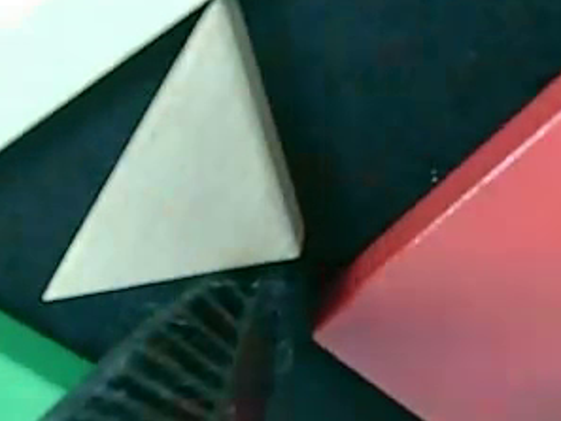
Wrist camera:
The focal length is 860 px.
Q: Determine the distance from the large red triangle at x=556, y=308 to the spot at pixel x=526, y=63.
A: ~3.2 centimeters
Q: The spot at pixel x=8, y=355 is how far from the camera?
A: ~12.6 centimeters
Q: In this image, is the large red triangle at x=556, y=308 over 6.2 centimeters away from the camera? Return a boolean.
A: True
Q: What distance is the tan triangle at x=187, y=185 from the camera at?
A: ~10.9 centimeters
Q: What's the camera depth reading for the spot at pixel x=446, y=84?
A: ~9.9 centimeters
Q: What's the depth of the spot at pixel x=46, y=310 in this frame?
A: ~12.7 centimeters
